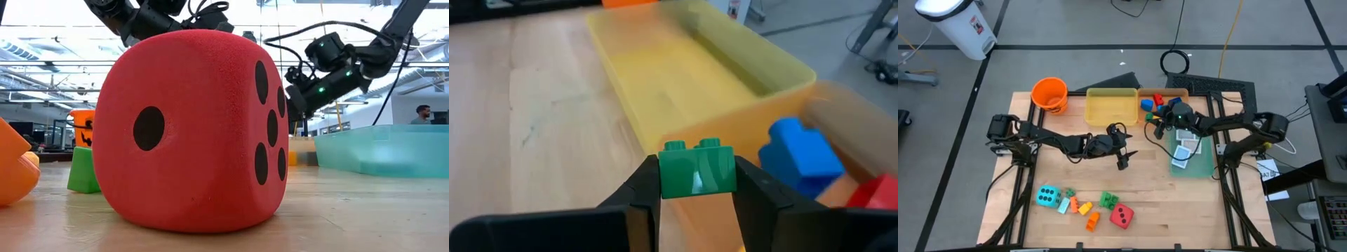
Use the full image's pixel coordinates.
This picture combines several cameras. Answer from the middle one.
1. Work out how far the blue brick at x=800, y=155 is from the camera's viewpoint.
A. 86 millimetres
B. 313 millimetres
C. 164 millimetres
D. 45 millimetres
C.
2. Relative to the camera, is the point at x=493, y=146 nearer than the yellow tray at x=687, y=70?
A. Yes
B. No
A.
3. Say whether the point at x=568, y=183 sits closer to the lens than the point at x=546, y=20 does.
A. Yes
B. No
A.
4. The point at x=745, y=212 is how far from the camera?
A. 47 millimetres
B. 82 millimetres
B.
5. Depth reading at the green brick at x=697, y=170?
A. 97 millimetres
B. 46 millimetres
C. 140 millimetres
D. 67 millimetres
A.
